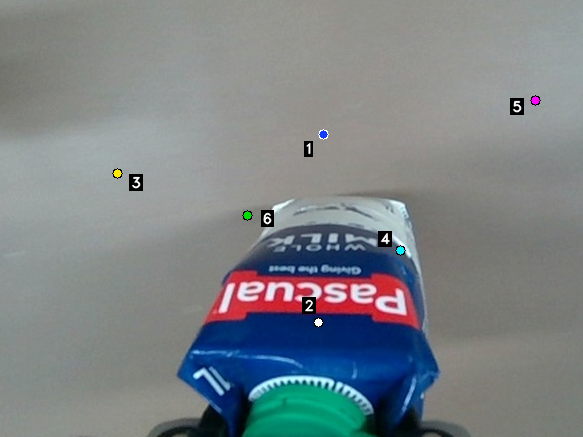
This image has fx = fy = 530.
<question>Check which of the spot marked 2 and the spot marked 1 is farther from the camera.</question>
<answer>It would be the spot marked 1.</answer>
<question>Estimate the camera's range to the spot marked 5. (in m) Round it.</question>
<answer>Its depth is about 0.34 m.</answer>
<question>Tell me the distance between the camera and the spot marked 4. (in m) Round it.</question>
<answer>0.18 m from the camera.</answer>
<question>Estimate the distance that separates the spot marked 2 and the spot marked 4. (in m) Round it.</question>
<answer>About 0.06 m, straight-line.</answer>
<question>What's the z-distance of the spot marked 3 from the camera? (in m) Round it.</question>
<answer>About 0.37 m.</answer>
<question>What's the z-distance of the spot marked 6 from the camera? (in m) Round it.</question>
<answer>Its depth is about 0.36 m.</answer>
